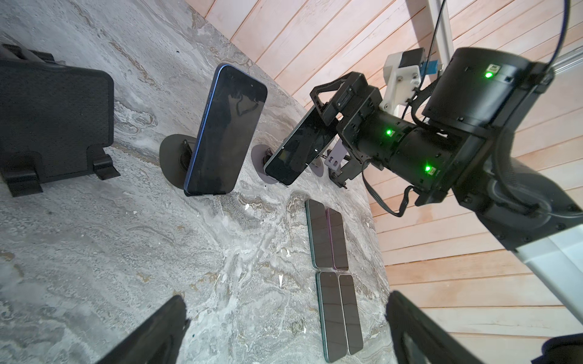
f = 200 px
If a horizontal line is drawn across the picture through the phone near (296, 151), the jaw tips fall below it.
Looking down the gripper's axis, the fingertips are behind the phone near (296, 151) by 25.9 centimetres.
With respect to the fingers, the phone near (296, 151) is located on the right.
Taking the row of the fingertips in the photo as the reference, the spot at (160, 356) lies below it.
